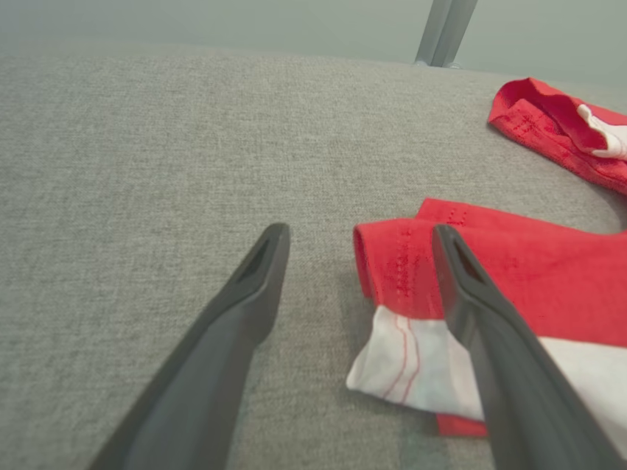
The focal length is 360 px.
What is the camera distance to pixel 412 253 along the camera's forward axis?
0.10 meters

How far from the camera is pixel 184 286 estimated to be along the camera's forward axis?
124 mm

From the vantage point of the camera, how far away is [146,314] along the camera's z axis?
0.384ft

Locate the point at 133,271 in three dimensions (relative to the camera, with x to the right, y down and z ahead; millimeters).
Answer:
(-59, 12, 126)

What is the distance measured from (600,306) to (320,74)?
201 millimetres

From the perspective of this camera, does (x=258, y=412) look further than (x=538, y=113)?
No

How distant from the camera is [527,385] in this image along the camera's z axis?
59mm

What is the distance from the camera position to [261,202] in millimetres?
149

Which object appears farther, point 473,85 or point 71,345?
point 473,85

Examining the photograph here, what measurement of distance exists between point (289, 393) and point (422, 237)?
0.197 feet

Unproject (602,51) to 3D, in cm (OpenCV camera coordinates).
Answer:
(52.5, -33.3, 57.1)

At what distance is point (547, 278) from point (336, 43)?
1.685ft

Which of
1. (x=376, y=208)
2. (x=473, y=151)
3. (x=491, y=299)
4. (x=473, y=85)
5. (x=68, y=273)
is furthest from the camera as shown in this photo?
(x=473, y=85)

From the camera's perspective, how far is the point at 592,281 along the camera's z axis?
105 mm

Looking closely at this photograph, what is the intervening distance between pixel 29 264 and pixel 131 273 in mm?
33

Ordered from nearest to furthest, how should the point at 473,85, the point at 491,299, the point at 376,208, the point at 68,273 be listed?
the point at 491,299 < the point at 68,273 < the point at 376,208 < the point at 473,85

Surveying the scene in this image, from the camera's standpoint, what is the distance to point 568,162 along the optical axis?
0.18m

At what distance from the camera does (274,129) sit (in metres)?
0.18

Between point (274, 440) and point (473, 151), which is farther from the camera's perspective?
point (473, 151)

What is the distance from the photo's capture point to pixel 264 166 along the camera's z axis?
6.43 inches

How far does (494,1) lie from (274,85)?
0.49 metres

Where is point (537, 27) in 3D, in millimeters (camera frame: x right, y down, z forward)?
(369, -343, 531)

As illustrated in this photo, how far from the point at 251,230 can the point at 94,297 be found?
54mm
